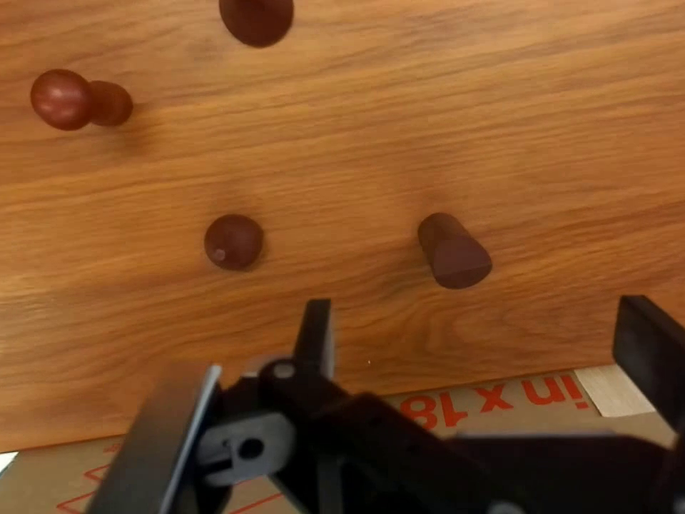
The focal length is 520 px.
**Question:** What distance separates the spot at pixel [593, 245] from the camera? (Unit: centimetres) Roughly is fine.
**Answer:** around 31cm

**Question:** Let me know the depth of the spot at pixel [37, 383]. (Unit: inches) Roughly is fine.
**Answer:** around 14in

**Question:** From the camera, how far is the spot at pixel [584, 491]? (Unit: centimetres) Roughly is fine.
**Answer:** around 8cm

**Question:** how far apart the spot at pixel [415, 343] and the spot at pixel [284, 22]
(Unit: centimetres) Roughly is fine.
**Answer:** around 21cm

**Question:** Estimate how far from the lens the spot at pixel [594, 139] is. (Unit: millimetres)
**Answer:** around 297mm

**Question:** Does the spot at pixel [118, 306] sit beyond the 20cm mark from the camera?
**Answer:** yes

